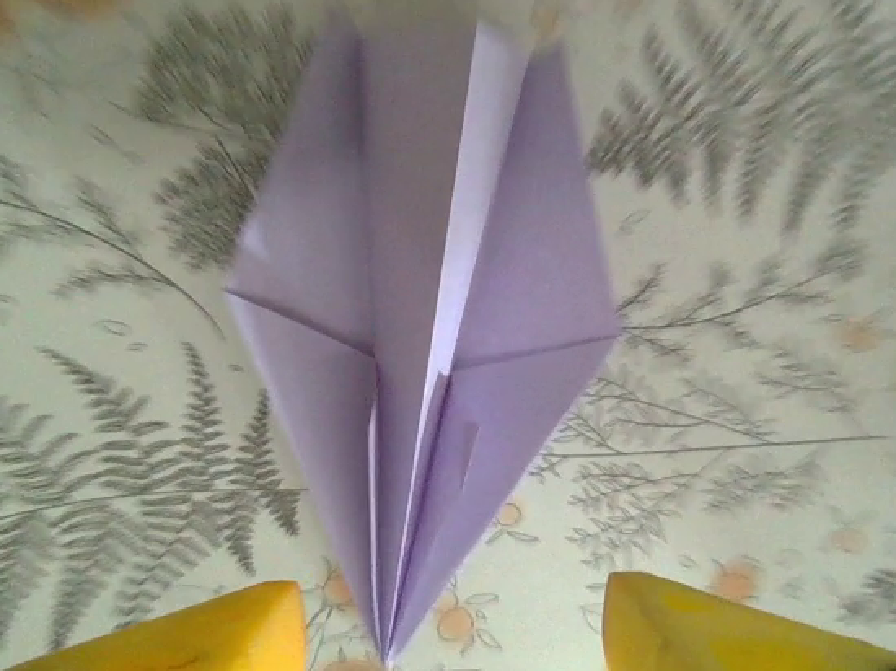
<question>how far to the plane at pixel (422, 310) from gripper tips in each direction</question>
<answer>left by 0.8cm; up by 1.0cm; forward by 10.1cm</answer>
